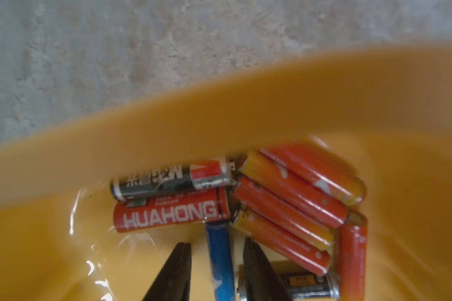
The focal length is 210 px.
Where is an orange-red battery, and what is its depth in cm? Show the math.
Pixel: (268, 173)
Edges: (244, 159), (344, 220)
Size in the image = sqrt((344 - 244)^2 + (220 - 159)^2) = 117 px
True size: about 4.1 cm
Depth = focal length * true size / size in the image = 210 * 4.1 / 117 = 7.4 cm
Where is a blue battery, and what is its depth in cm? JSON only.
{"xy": [217, 228], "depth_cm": 8.0}
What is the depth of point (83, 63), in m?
0.079
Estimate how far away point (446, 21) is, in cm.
6.3
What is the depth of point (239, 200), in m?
0.077
